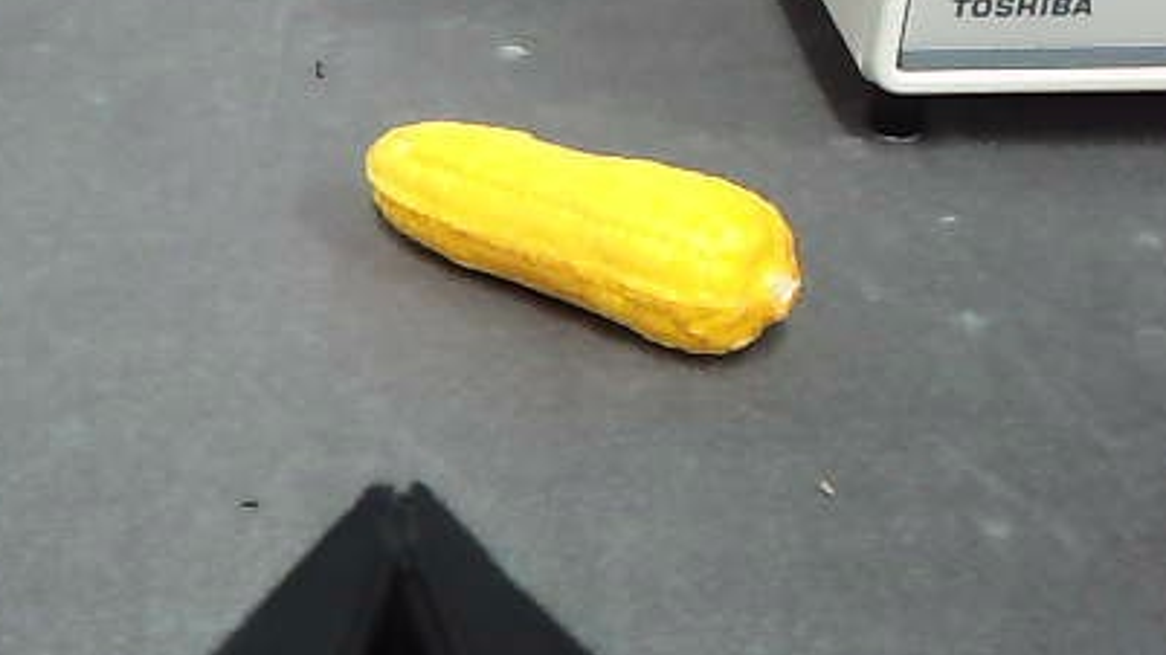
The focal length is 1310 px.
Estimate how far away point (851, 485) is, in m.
0.307
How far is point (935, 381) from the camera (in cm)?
33.8
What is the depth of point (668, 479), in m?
0.311
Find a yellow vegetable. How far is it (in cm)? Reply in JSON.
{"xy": [659, 247], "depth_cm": 33.2}
